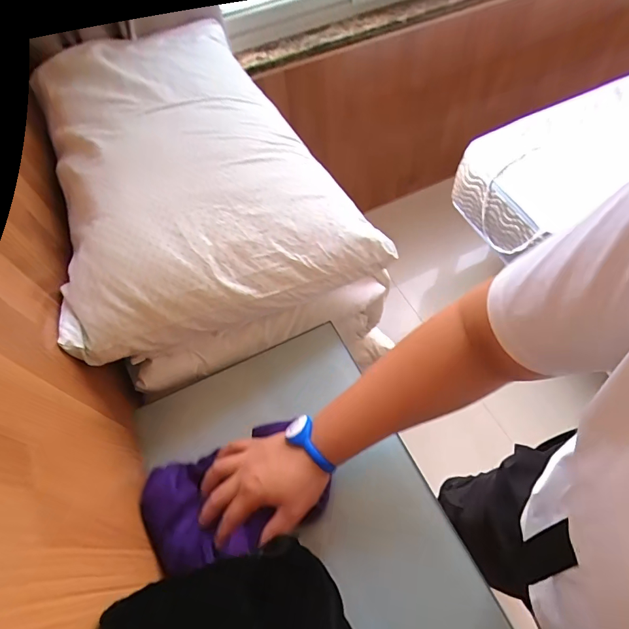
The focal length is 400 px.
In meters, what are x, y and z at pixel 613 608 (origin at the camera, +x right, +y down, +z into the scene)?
(0.180, 0.177, 0.242)

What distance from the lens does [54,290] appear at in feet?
1.522

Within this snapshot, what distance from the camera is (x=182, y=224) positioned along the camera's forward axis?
0.475m

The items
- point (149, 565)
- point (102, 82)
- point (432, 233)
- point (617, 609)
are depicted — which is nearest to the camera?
point (617, 609)

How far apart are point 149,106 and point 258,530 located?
0.570 metres

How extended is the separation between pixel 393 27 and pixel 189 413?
40.44 inches

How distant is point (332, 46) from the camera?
1.006 metres

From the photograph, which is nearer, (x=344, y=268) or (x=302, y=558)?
(x=302, y=558)

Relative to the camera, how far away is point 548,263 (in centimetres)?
28.1

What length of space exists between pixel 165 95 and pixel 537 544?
28.98 inches

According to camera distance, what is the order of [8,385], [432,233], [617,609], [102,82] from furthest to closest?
[432,233]
[102,82]
[8,385]
[617,609]

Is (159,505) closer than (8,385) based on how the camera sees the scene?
No

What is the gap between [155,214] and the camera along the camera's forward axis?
48.1 cm

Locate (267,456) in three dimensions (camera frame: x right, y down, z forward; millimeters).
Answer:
(-52, 154, 438)

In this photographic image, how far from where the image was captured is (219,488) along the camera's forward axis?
0.430m

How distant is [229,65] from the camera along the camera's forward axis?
756mm

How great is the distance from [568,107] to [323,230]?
95.7 centimetres

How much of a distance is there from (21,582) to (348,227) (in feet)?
1.506

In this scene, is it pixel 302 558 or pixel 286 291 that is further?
pixel 286 291

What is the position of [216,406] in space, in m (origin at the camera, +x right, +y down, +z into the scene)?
(-0.135, 0.126, 0.553)

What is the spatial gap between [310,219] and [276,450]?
0.289m

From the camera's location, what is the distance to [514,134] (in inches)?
41.90

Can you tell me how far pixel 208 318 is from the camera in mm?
480
